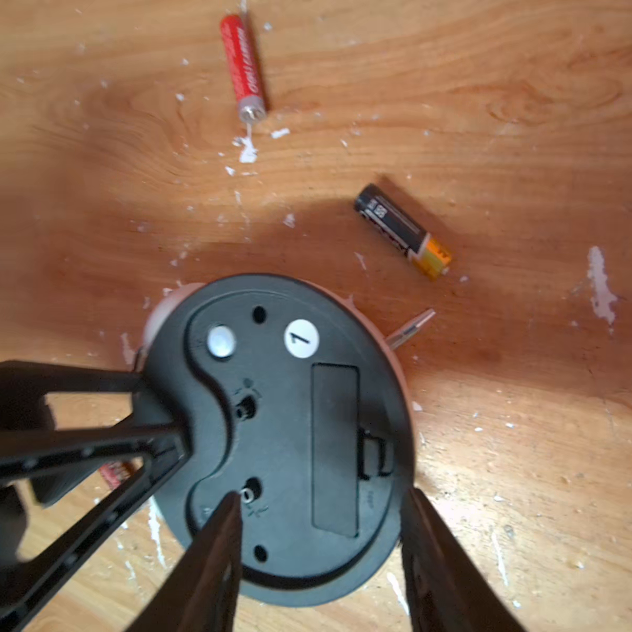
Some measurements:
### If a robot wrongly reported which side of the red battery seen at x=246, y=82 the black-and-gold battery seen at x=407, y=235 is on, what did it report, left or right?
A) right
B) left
B

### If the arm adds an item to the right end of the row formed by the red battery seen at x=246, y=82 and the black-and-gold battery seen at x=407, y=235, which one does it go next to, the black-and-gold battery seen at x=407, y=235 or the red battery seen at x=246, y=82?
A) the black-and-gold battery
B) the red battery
A

